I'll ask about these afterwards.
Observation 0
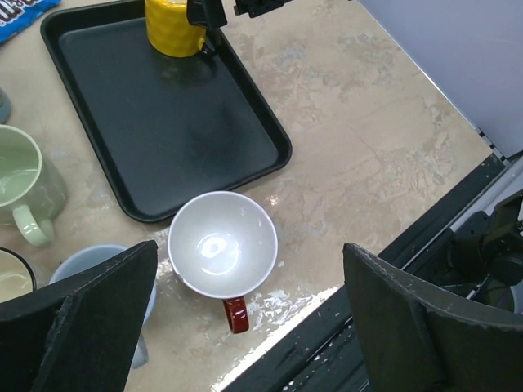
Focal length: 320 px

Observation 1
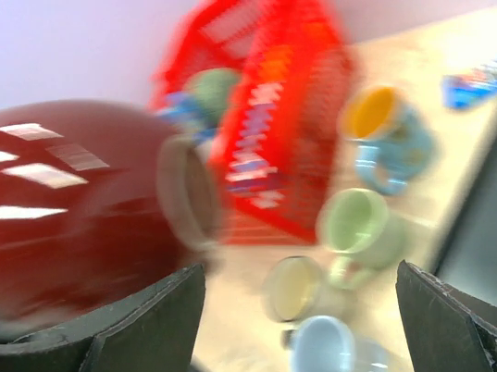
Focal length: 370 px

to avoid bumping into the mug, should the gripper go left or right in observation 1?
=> Left
